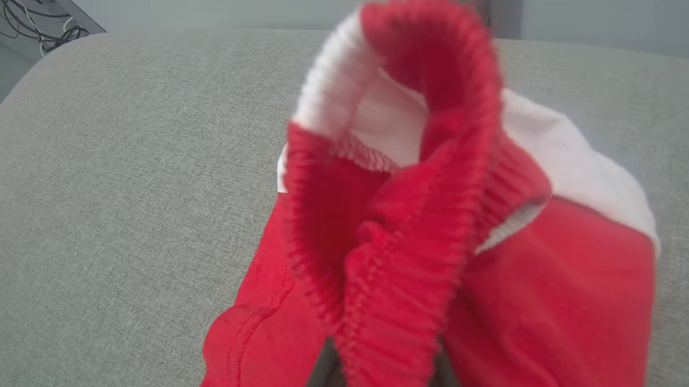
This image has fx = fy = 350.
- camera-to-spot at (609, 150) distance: 17 cm.
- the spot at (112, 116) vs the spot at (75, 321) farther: The spot at (112, 116).
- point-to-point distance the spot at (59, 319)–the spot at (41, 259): 6 cm.
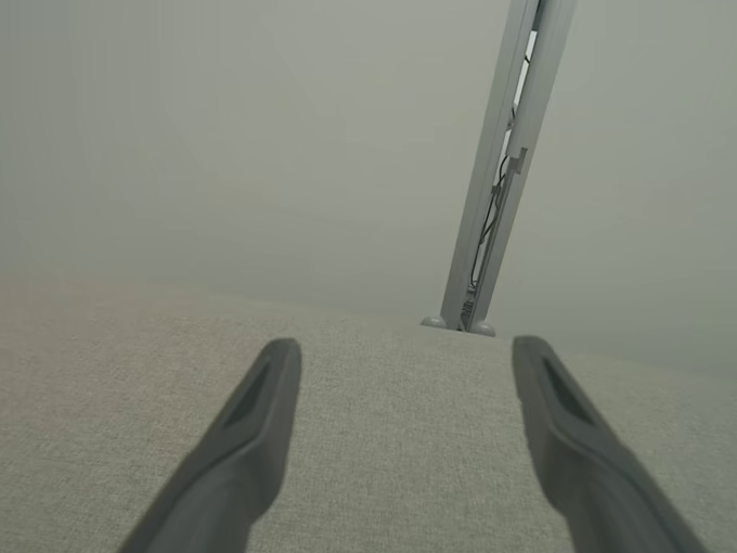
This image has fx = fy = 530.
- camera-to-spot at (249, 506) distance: 8 cm.
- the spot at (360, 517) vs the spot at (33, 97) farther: The spot at (33, 97).
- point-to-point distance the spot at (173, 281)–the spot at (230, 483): 76 cm.
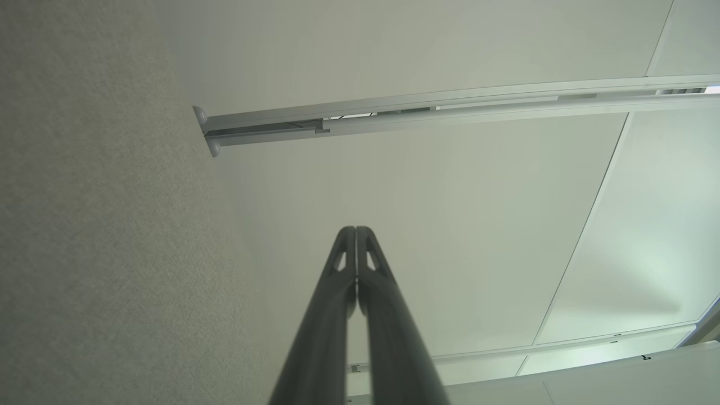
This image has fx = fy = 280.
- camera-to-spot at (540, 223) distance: 77 cm.
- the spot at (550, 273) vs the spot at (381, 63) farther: The spot at (550, 273).
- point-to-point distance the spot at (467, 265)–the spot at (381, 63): 63 cm.
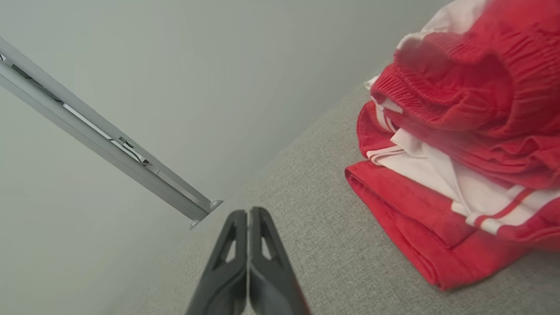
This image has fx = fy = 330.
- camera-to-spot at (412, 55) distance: 21 cm.
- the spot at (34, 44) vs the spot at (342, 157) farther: The spot at (34, 44).
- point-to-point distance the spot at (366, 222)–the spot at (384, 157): 5 cm.
